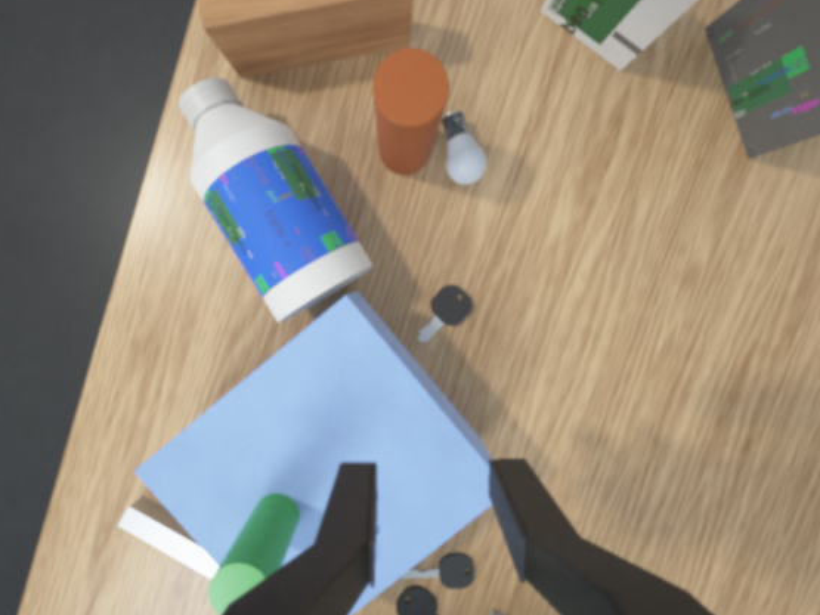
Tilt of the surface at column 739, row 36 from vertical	0 deg
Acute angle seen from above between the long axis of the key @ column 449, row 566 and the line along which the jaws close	1 deg
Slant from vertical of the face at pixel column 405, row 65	90 deg
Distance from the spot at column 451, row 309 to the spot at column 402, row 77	14 centimetres
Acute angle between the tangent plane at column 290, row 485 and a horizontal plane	0 deg
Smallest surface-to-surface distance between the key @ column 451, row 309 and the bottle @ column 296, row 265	4 centimetres
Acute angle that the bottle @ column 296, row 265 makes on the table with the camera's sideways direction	59 deg
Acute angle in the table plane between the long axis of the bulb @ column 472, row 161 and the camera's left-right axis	73 deg
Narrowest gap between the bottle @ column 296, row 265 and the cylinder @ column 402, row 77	4 centimetres
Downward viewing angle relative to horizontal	86 deg
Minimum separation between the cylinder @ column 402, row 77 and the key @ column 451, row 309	7 centimetres
